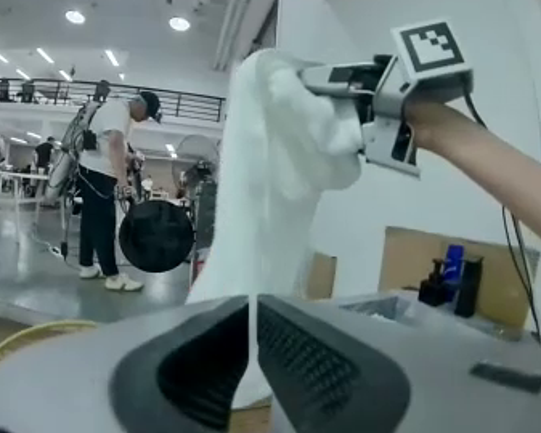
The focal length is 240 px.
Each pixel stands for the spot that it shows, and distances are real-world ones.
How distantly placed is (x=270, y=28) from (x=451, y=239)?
16.728ft

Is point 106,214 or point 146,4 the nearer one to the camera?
point 106,214

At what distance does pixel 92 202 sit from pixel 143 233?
1.607 feet

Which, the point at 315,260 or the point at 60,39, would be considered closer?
the point at 315,260

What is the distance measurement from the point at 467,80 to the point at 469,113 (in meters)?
0.69

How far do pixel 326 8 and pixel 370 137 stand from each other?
75.97 inches

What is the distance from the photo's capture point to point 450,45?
16.5 cm

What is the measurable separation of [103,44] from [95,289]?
6.81m

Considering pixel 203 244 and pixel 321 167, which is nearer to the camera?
pixel 321 167

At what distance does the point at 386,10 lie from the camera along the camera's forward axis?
91.1 cm

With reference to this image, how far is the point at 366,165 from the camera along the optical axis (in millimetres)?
1163

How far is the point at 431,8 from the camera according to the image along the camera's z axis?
2.241 ft

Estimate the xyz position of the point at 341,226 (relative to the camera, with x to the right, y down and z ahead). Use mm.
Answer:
(398, 64, 1355)

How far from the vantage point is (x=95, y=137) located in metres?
1.33

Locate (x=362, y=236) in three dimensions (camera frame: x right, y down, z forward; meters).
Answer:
(0.455, 0.106, 1.185)

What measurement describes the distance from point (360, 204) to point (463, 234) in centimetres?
55.7

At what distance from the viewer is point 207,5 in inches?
165.84

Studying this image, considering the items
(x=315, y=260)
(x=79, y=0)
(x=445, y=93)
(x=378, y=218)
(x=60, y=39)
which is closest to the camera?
(x=445, y=93)

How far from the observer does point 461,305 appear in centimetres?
57.9

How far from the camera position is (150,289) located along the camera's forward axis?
5.851 ft

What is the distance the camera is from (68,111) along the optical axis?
4.91 meters

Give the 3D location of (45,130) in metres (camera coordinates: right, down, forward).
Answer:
(-6.246, -2.181, 4.834)

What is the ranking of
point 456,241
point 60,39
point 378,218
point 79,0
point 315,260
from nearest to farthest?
point 456,241, point 378,218, point 315,260, point 79,0, point 60,39
